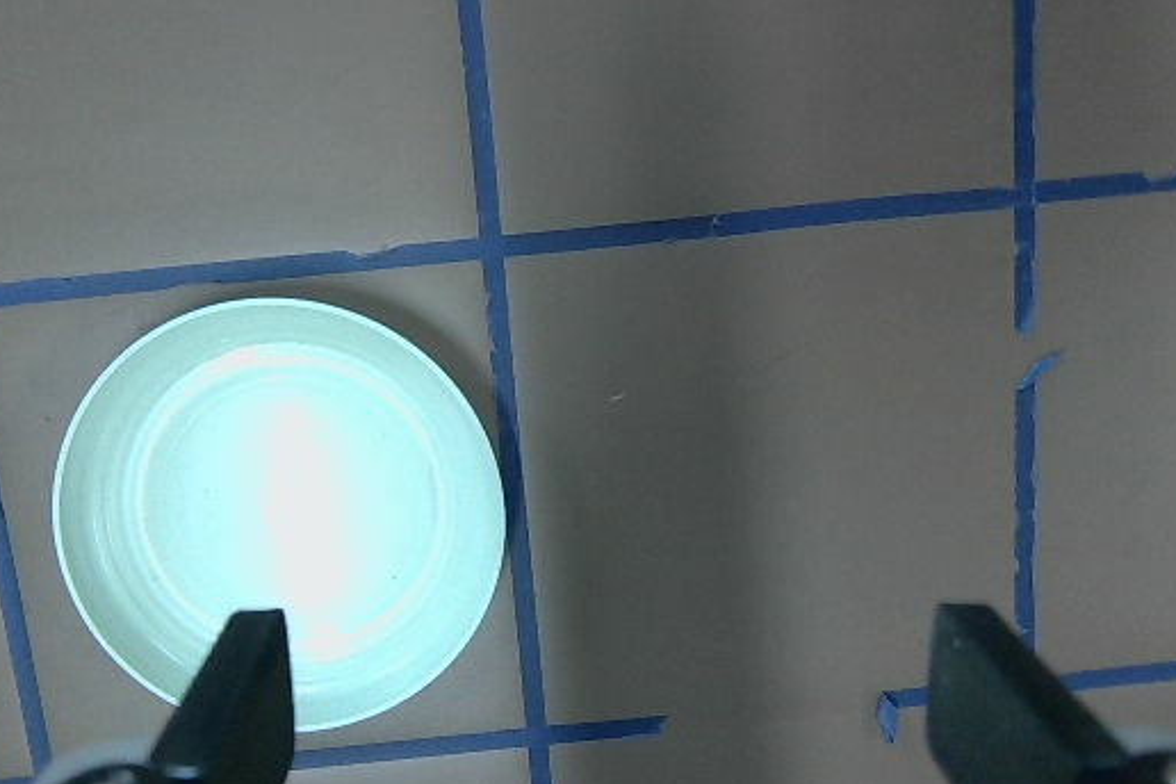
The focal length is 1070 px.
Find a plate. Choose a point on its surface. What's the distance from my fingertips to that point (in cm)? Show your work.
Where the fingertips would meet: at (607, 633), depth ~ 15.9 cm
Plate: at (272, 452), depth ~ 47.8 cm
Forward = object depth - fingertip depth = 47.8 - 15.9 = 31.9 cm
Right of the fingertips ~ -12.7 cm
Down from the fingertips ~ -0.4 cm
Straight-line distance = sqrt(forward**2 + right**2 + down**2) = sqrt(31.9**2 + (-12.7)**2 + (-0.4)**2) = 34.3 cm
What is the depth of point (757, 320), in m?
0.479
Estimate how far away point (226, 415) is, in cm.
47.4
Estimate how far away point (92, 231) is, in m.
0.464
